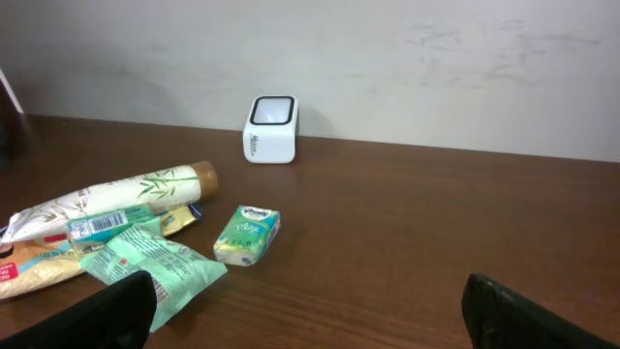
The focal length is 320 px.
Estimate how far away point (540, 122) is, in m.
0.52
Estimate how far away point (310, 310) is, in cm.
29.1
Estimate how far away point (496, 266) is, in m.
0.33
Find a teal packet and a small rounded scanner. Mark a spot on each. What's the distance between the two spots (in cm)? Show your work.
Teal packet: pixel (139, 251), depth ≈ 30.1 cm
Small rounded scanner: pixel (272, 124), depth ≈ 54.0 cm
Difference across the image ≈ 18.9 cm
Depth difference = 54.0 − 30.1 = 23.9 cm
Distance = √(difference across the image² + depth difference²) = √(18.9² + 23.9²) = 30.5 cm
